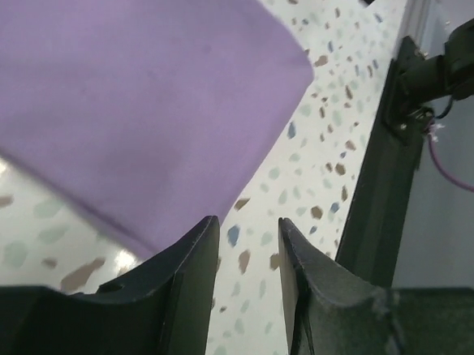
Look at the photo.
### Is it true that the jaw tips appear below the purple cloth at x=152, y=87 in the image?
Yes.

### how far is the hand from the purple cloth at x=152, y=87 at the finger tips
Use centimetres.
17 cm.

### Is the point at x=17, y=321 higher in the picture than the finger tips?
No.

